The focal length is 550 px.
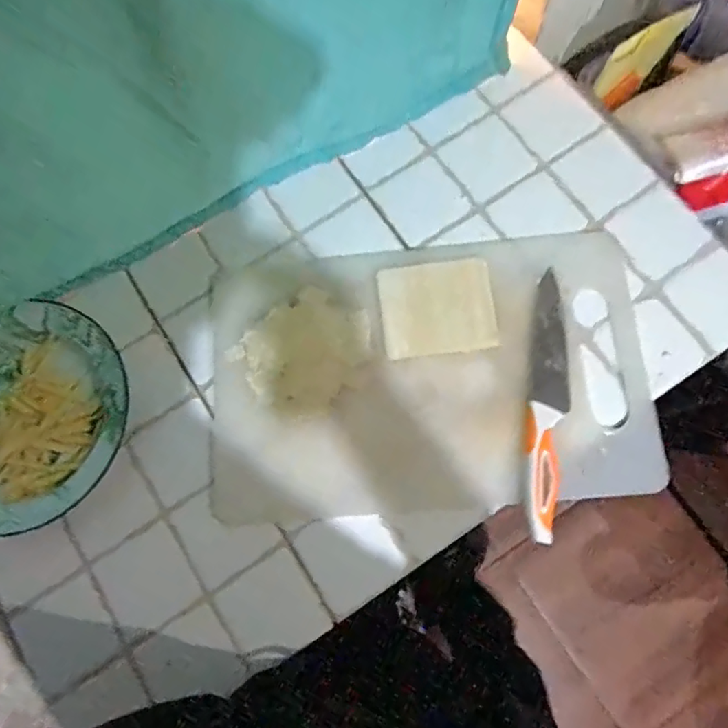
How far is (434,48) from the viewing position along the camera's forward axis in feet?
1.642

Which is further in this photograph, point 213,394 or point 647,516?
point 647,516

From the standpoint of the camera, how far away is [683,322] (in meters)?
0.506

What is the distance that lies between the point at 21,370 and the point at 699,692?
4.956ft

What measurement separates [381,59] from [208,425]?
0.359 meters

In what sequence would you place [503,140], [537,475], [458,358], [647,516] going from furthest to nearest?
1. [647,516]
2. [503,140]
3. [458,358]
4. [537,475]

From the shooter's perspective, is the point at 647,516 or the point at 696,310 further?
the point at 647,516

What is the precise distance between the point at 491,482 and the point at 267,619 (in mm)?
228

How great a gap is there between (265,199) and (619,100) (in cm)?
43.7

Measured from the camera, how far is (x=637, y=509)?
51.11 inches

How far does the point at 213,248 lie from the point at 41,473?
0.269m

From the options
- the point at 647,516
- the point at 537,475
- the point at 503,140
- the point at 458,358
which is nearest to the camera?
the point at 537,475

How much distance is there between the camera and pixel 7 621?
49.2cm

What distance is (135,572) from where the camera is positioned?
1.588 ft

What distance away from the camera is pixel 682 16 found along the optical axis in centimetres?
59.8

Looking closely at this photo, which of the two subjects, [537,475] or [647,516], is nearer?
[537,475]

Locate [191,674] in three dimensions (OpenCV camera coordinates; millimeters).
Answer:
(-146, 264, 460)

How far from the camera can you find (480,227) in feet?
1.783

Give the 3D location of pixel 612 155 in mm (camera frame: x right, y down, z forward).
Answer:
(249, -208, 546)

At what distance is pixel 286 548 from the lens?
481 millimetres

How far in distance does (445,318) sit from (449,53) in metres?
0.251

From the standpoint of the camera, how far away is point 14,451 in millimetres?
506

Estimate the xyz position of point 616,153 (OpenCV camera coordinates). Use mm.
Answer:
(252, -210, 547)
